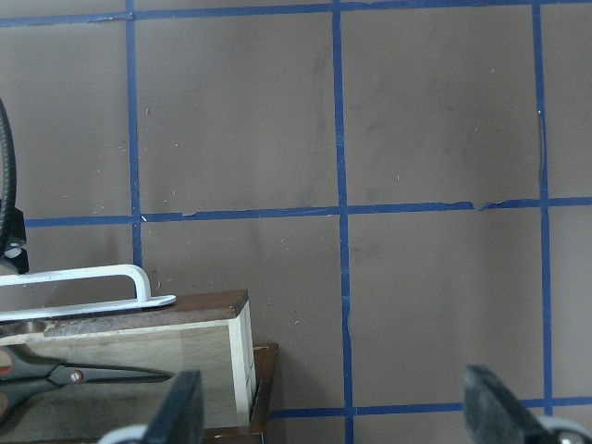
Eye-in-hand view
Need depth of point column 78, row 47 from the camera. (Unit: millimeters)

about 502 mm

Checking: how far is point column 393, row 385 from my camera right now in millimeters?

about 510 mm

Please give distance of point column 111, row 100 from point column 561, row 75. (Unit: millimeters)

about 530 mm

